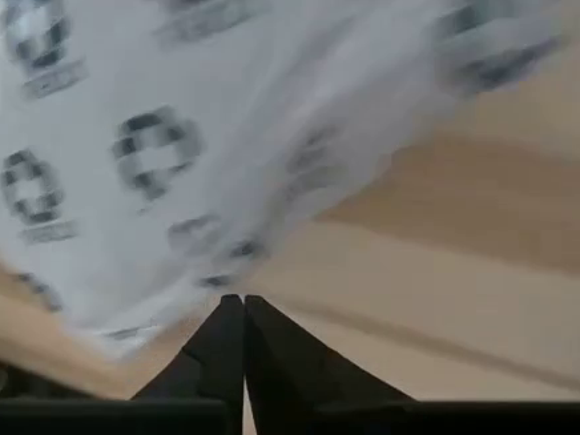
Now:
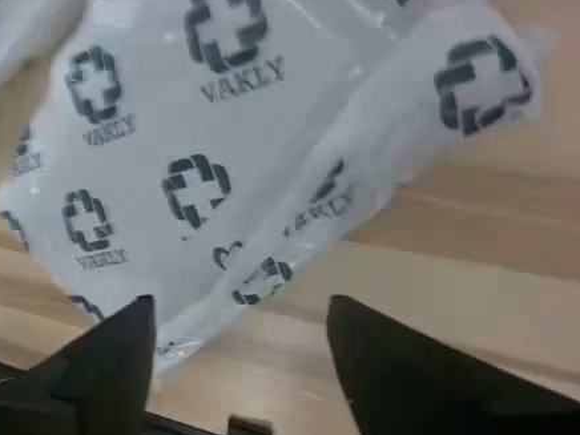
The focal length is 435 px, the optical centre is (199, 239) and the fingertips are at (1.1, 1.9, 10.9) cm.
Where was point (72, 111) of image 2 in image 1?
[5, 55]
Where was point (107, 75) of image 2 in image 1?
[44, 12]
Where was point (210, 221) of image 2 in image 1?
[169, 192]
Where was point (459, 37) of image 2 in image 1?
out of view
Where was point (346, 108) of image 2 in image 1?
[327, 57]
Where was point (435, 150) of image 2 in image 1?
[431, 114]
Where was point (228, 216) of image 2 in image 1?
[190, 186]
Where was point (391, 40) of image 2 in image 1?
out of view
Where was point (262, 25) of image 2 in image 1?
out of view
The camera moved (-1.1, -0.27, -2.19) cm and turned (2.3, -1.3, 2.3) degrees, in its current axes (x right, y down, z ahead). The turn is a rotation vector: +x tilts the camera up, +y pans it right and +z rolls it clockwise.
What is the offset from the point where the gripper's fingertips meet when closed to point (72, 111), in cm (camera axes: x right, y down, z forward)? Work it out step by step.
Same point in image 1: (5, 55)
Lens distortion: small
With the camera's turn undone = (5, 55) rotated by (-2.3, 1.3, -2.3) degrees = (13, 84)
Shift in x = 13 - 72 = -59 px
Pixels from centre = 13 - 199 = -186 px
Depth = (focal length * move right - pixels from centre * move ahead) / shift = (435 * (-1.1) - (-186) * (-2.19)) / (-59) = (-478.5 - 407.34) / (-59) = -885.84 / (-59) = 15.0 cm
Right of the camera = (x - centre x) * depth / focal length = (72 - 199) * 15.0 / 435 = -4.4 cm
Down from the camera = (y - centre y) * depth / focal length = (111 - 239) * 15.0 / 435 = -4.4 cm
From the fingertips = (right, down, depth) - fingertips = (-4.4, -4.4, 15.0) - (1.1, 1.9, 10.9) = (-5.5, -6.3, 4.1) cm
If I closed now, would that point be between the fingertips? no
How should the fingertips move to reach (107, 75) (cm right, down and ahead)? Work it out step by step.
Same point in image 1: (44, 12)
Lens distortion: small
With the camera's turn undone = (44, 12) rotated by (-2.3, 1.3, -2.3) degrees = (50, 41)
Shift in x = 50 - 107 = -57 px
Pixels from centre = 50 - 199 = -149 px
Depth = (focal length * move right - pixels from centre * move ahead) / shift = (435 * (-1.1) - (-149) * (-2.19)) / (-57) = (-478.5 - 326.31) / (-57) = -804.81 / (-57) = 14.1 cm
Right of the camera = (x - centre x) * depth / focal length = (107 - 199) * 14.1 / 435 = -3.0 cm
Down from the camera = (y - centre y) * depth / focal length = (75 - 239) * 14.1 / 435 = -5.3 cm
From the fingertips = (right, down, depth) - fingertips = (-3.0, -5.3, 14.1) - (1.1, 1.9, 10.9) = (-4.1, -7.2, 3.2) cm
If I closed now, would that point be between the fingertips? no
